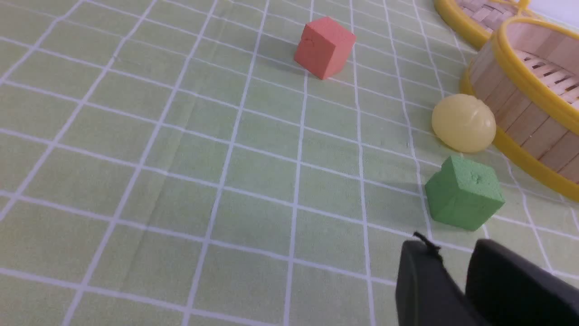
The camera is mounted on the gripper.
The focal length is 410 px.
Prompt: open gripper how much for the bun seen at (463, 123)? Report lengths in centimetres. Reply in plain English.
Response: Roughly 6 centimeters.

